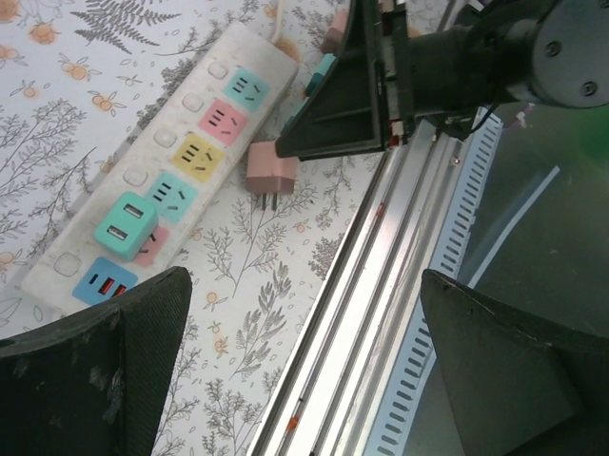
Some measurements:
Suppose a straight sweep across the picture passes the power strip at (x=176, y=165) and then the pink plug at (x=271, y=175). Does it end on the left or right side?
right
From the camera's view, which way should the gripper move to get away from the teal plug at (x=131, y=218): right or left?
right
Suppose the pink plug at (x=271, y=175) is centered in the frame; which way should the camera turn to center the power strip instead, left or right?
left
